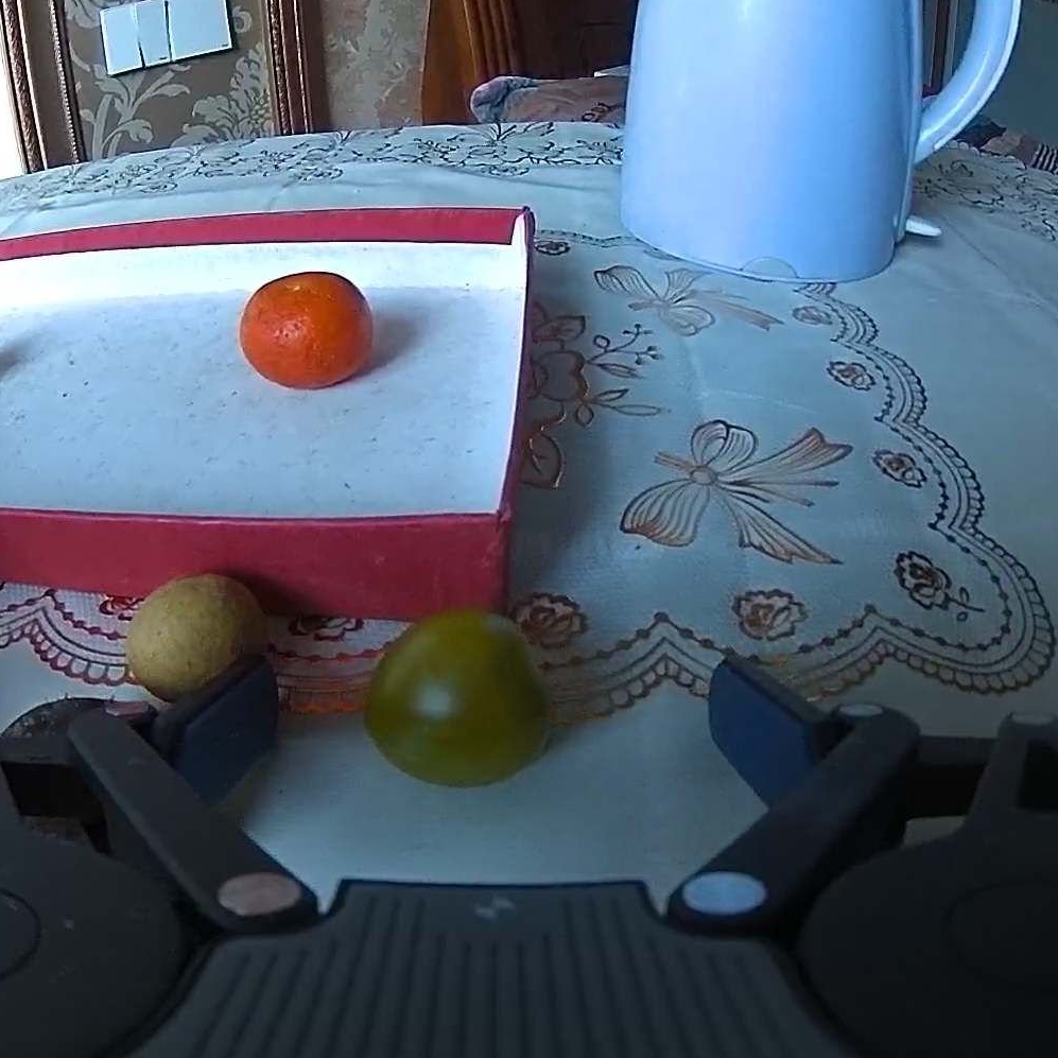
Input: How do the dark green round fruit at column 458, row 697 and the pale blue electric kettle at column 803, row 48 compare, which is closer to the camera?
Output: dark green round fruit
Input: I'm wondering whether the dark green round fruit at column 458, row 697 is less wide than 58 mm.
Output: Yes.
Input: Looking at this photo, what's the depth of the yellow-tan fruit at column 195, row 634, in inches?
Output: 6.0
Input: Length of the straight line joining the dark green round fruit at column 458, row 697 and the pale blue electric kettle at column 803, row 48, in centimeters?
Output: 30.9
